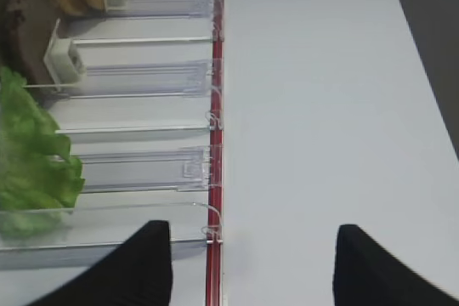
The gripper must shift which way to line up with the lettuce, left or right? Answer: left
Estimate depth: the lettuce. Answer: roughly 279 mm
